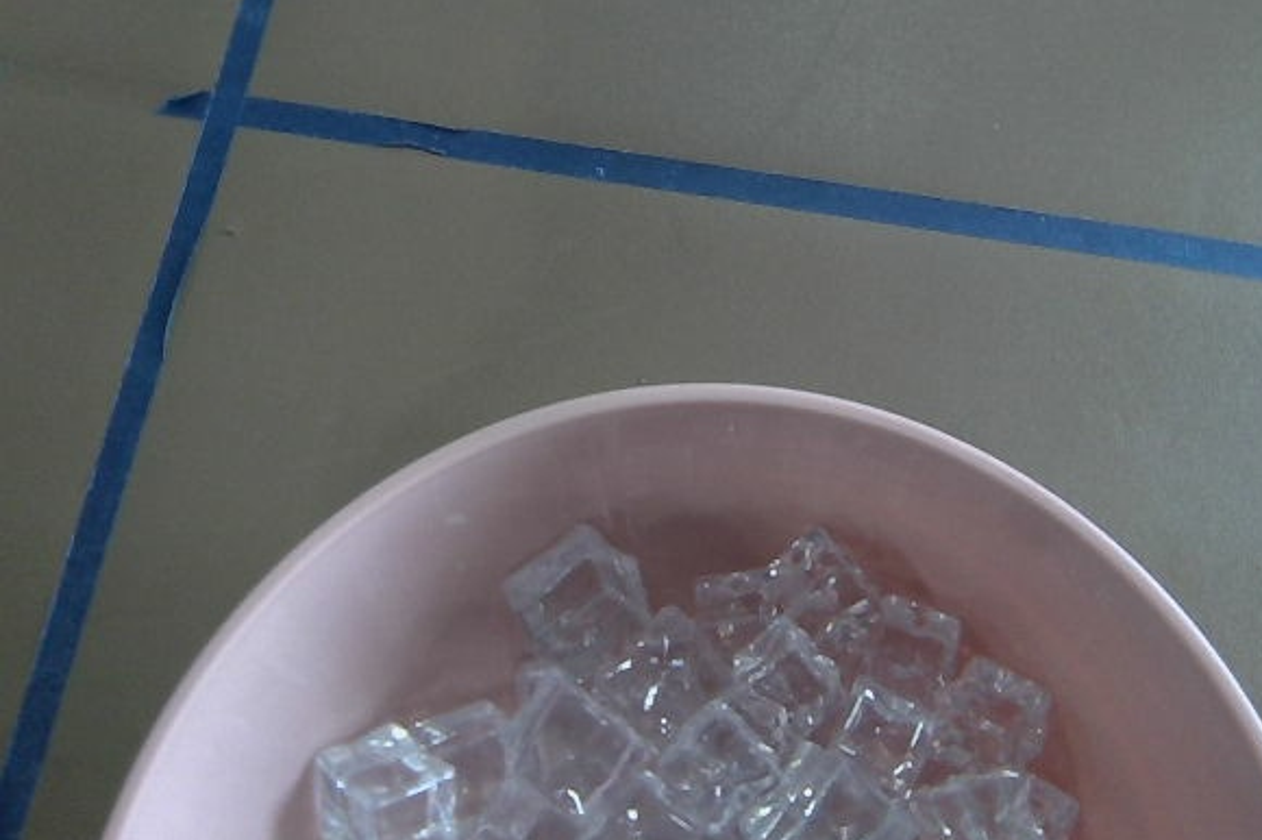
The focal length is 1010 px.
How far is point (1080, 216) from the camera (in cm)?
29.0
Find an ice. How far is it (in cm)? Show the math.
Pixel: (384, 795)
Endpoints: (318, 813), (453, 793)
Span in pixels = √((453 - 318)² + (813 - 793)²) = 136 px
Actual span ≈ 2.8 cm
Distance from the camera = focal length × actual span / span in pixels = 1010 × 2.8 / 136 = 20.8 cm
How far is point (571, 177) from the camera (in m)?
0.293
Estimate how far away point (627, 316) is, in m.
0.283
